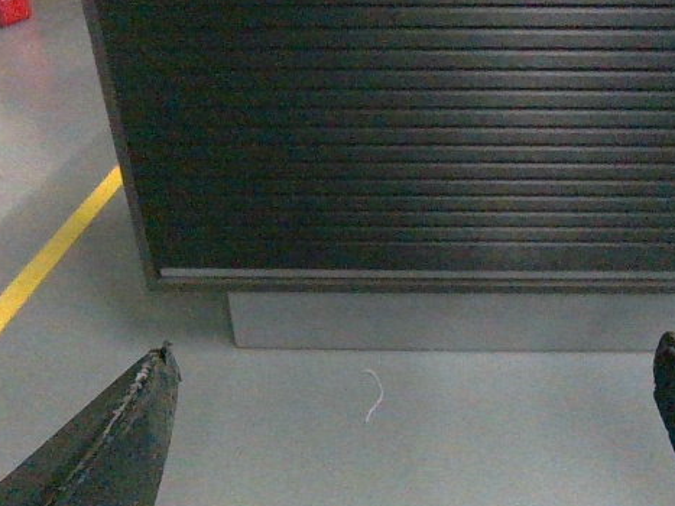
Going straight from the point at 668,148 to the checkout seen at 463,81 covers 26 cm.
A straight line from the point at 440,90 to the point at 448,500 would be 48 cm long.
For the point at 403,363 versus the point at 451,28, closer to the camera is the point at 451,28.
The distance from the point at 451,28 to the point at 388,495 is 55 cm.
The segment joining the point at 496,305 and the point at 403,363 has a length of 17 cm.
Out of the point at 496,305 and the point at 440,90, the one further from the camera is the point at 496,305.
